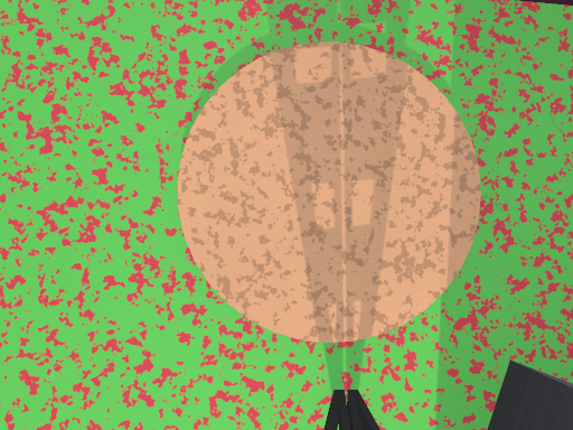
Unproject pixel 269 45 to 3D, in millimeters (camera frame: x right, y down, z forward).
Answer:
(-5, -51, 124)

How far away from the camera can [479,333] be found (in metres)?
0.111

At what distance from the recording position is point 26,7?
0.416ft

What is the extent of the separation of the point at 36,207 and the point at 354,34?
10.7 cm

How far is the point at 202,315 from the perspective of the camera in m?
0.114

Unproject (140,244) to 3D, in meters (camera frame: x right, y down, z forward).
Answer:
(-0.042, 0.009, 0.117)

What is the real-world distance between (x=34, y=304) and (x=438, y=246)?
0.381ft

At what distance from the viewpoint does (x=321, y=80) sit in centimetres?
11.8

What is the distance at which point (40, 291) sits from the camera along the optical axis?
11.6cm

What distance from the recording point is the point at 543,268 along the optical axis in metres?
0.113

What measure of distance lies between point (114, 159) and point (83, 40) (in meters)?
0.038

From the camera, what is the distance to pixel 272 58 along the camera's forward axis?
0.119 metres

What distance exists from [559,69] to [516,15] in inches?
0.85

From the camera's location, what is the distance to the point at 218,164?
0.115m
